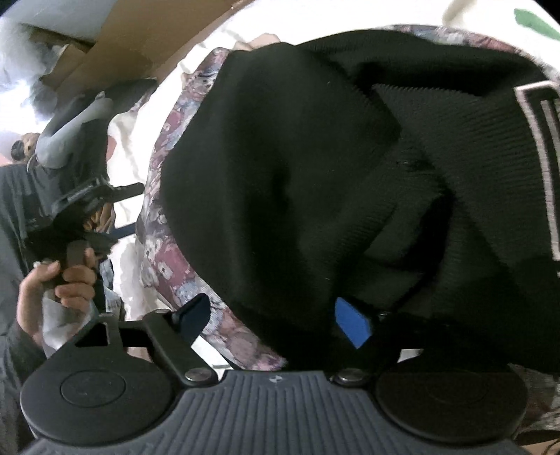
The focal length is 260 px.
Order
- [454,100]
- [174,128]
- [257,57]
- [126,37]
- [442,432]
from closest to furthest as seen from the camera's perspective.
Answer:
[442,432] < [454,100] < [257,57] < [174,128] < [126,37]

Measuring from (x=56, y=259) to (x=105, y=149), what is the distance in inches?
13.63

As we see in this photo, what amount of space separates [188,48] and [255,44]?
31.2 cm

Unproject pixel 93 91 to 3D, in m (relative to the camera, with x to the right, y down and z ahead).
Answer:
(-0.559, -0.445, 0.553)

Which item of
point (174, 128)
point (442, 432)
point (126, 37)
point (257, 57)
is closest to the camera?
point (442, 432)

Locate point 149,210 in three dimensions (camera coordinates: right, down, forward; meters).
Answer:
(-0.133, -0.028, 0.249)

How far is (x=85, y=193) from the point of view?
0.790ft

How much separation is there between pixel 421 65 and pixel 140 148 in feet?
1.535

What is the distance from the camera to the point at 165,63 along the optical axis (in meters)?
0.519

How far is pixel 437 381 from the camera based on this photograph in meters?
0.048

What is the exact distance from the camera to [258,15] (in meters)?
0.275

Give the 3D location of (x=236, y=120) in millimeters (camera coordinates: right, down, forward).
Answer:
(-29, -83, 171)

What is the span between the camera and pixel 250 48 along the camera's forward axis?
0.865 feet

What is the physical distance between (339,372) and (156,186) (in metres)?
0.265

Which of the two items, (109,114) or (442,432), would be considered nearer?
(442,432)

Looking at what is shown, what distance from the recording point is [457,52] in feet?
0.259

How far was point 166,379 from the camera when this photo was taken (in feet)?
0.170

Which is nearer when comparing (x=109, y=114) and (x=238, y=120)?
(x=238, y=120)

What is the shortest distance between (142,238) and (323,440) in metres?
0.285

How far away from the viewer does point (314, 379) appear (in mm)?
56

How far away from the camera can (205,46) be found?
34.4 centimetres

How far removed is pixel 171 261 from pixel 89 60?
2.252 ft

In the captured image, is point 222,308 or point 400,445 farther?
point 222,308
